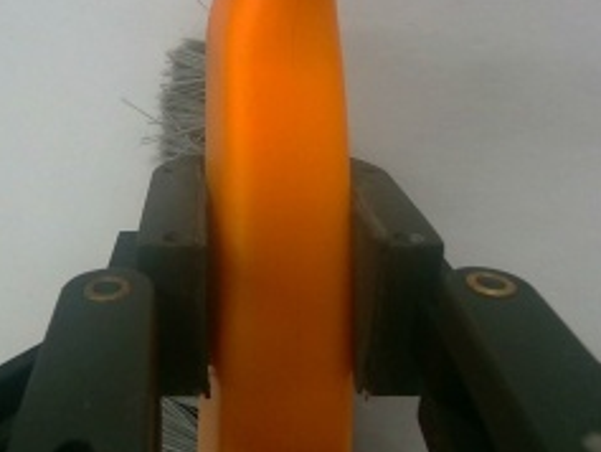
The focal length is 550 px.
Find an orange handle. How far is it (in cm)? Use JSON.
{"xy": [275, 425], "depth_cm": 8.2}
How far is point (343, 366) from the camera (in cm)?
8.4
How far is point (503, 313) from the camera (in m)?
0.066
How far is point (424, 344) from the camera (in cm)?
7.7
